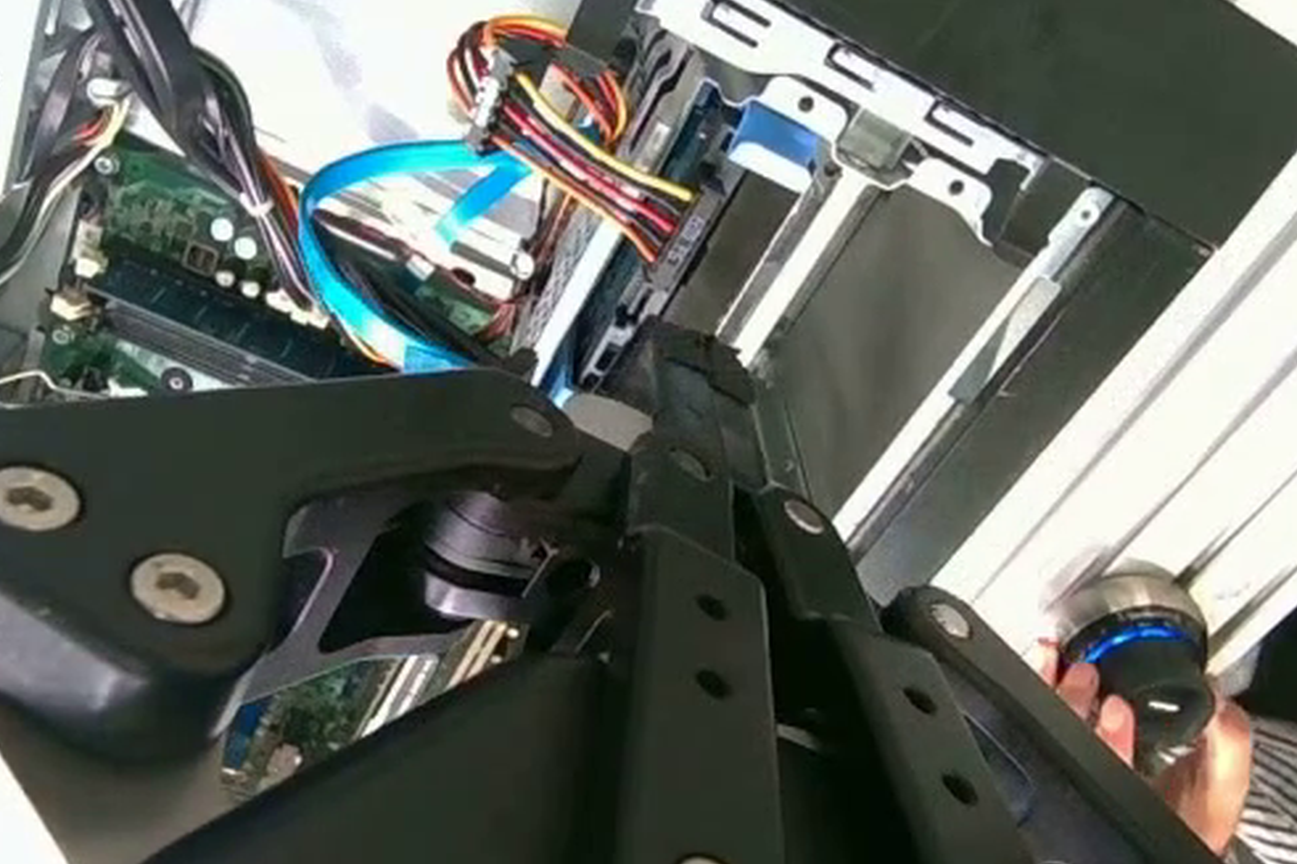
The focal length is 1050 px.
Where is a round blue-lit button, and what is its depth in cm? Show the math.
Position in the image: (1129, 632)
Opposite edges: (1095, 584), (1200, 732)
Apparent size = sqrt((1200 - 1095)**2 + (732 - 584)**2) = 181 px
Real size ~ 7.5 cm
Distance from the camera = focal length * real size / apparent size = 1050 * 7.5 / 181 = 43.5 cm
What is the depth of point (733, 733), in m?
0.078
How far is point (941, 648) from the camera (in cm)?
11.4
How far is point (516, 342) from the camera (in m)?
0.303
